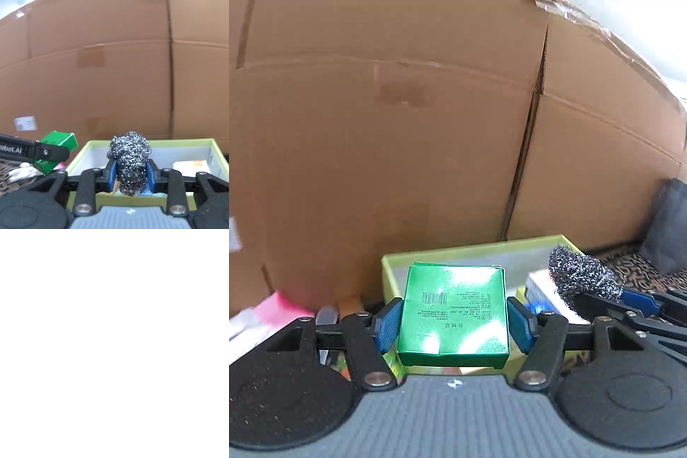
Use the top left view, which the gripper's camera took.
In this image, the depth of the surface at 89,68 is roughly 33 centimeters.
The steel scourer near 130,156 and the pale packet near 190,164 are 19 centimeters apart.
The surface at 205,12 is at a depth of 24 centimeters.
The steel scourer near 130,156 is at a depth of 13 centimeters.
